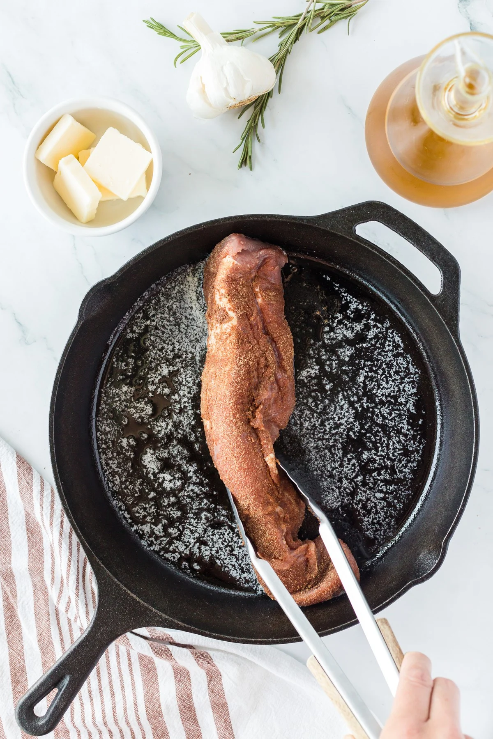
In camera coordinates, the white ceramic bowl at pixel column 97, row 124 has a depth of 53.7cm.
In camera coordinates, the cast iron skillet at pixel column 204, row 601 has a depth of 57.8cm.
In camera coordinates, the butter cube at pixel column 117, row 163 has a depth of 52.6cm.
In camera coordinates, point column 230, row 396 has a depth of 52.0cm.
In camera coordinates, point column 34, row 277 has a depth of 57.3cm.
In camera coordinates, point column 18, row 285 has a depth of 57.4cm.
